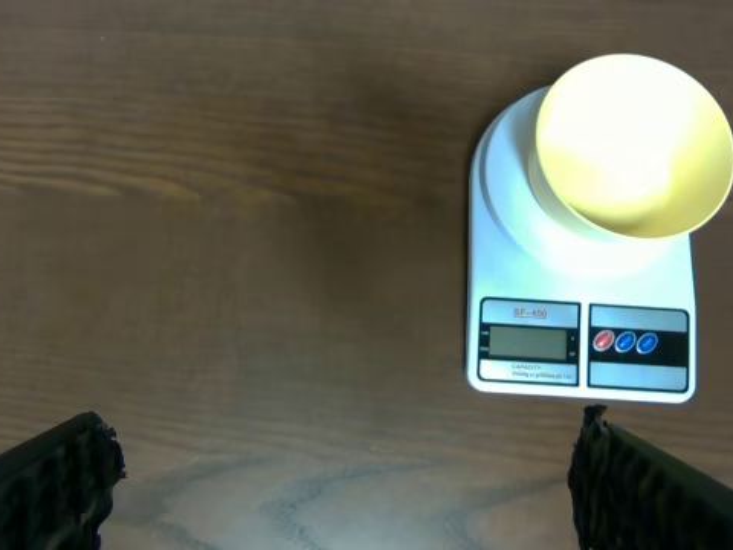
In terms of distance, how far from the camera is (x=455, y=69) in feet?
1.303

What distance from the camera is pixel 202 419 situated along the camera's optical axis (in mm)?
331

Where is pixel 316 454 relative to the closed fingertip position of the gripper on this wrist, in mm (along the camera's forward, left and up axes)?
(234, 29, -86)

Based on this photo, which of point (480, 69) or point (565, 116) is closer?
point (565, 116)

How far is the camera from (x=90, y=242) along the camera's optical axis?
35.5cm

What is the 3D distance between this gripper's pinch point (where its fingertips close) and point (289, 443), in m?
0.253

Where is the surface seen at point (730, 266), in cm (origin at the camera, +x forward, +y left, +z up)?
(36.9, -26.6, 0.6)

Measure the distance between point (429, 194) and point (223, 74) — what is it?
0.190m

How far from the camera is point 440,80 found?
1.295 feet

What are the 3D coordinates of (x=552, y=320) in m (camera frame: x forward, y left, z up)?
(0.334, -0.123, -0.030)

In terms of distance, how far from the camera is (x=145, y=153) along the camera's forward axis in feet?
1.220

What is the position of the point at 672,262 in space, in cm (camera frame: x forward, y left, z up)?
(34.2, -20.8, 0.9)

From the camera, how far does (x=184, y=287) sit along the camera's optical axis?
350 millimetres

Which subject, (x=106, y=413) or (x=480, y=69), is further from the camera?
(x=480, y=69)

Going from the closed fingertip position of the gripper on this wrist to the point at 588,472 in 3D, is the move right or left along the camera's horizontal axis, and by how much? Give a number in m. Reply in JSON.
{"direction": "right", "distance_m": 0.047}

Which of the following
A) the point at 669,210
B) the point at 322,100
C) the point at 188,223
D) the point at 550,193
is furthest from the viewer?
the point at 322,100

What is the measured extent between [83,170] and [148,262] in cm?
9.1

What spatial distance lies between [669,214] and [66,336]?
0.411 m

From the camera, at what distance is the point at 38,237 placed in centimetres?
35.4

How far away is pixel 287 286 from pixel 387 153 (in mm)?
126

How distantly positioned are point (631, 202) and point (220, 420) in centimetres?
31.3

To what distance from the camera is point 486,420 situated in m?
0.338

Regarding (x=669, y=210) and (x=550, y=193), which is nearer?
(x=550, y=193)

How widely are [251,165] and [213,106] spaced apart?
0.060 meters

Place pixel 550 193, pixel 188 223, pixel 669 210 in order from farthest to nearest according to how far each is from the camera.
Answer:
1. pixel 188 223
2. pixel 669 210
3. pixel 550 193

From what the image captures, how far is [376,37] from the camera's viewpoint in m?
0.401

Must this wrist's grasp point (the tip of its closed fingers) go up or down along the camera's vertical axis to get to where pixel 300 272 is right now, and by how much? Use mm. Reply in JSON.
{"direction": "up", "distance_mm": 35}
